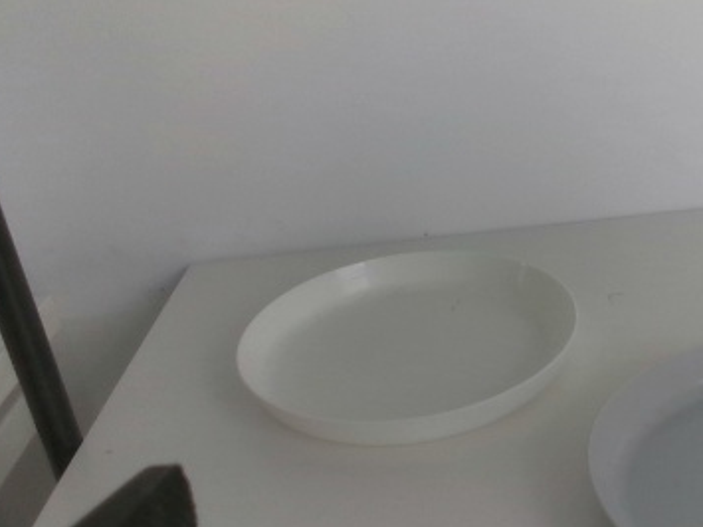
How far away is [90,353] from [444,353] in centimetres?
35.0

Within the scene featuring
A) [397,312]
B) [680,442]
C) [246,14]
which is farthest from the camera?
[246,14]

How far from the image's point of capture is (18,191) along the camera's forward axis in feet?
2.269

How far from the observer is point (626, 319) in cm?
51.8

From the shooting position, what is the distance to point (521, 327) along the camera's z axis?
0.527 meters

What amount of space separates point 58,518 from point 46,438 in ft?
0.226

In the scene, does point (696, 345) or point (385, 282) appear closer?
point (696, 345)

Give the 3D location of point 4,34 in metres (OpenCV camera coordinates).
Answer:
(-0.231, -0.153, 0.640)

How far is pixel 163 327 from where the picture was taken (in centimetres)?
61.3

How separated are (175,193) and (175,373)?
17.6 cm

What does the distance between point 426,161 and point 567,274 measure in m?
0.138

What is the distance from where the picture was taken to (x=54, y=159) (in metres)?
0.678

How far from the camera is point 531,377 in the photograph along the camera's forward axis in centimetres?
44.7

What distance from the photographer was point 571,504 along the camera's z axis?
0.380 meters

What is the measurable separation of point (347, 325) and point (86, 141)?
9.68 inches

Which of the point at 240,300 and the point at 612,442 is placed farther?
the point at 240,300

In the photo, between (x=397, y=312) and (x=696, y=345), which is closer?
(x=696, y=345)

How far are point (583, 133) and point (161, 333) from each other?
1.056 ft

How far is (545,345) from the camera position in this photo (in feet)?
1.647

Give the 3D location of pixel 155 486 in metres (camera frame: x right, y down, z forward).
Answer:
(-0.023, 0.026, 0.108)

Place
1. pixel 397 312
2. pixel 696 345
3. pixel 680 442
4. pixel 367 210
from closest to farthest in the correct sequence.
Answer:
pixel 680 442 → pixel 696 345 → pixel 397 312 → pixel 367 210

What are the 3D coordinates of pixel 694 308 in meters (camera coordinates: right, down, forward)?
(0.203, 0.026, 0.516)

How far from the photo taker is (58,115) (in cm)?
66.3
